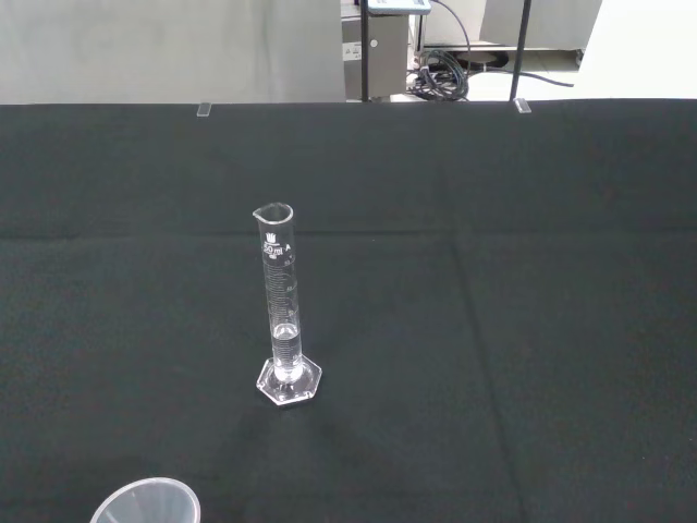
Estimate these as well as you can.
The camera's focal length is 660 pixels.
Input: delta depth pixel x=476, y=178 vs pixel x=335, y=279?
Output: Roughly 160mm
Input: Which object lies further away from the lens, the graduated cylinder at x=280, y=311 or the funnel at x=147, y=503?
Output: The graduated cylinder
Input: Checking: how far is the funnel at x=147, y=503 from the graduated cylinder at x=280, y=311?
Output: Roughly 182mm
